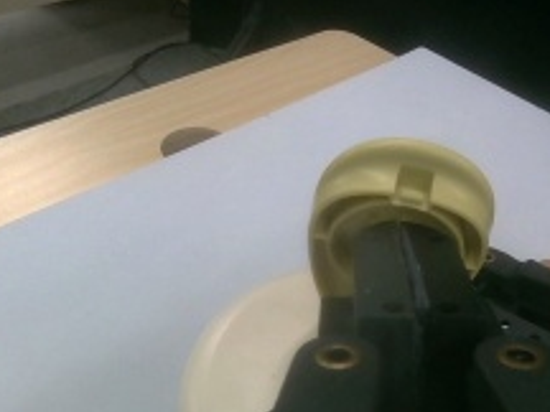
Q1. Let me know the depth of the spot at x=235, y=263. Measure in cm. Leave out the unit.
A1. 29.8

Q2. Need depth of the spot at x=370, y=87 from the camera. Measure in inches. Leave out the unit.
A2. 17.7

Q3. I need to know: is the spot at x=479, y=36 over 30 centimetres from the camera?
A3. Yep

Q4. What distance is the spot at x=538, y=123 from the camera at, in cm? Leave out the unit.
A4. 43.4

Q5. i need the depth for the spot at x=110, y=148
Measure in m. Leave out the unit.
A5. 0.396

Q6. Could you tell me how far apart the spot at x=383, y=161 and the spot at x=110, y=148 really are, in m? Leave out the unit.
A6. 0.322

